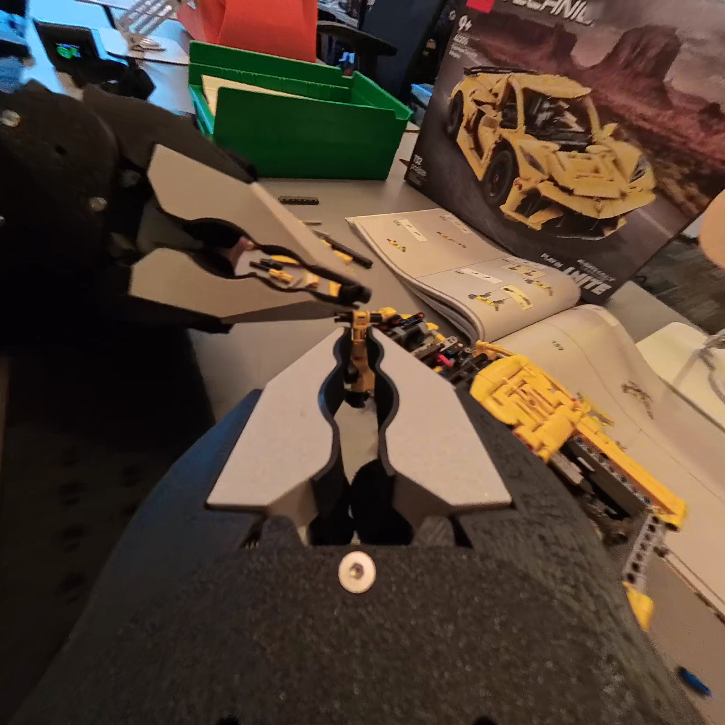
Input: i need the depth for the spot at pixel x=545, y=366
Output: around 285 millimetres
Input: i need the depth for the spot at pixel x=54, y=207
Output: around 126 millimetres
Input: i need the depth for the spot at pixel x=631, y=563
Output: around 170 millimetres
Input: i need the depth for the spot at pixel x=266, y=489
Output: around 66 millimetres
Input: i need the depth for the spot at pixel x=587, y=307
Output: around 366 millimetres
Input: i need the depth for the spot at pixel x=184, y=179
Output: around 130 millimetres
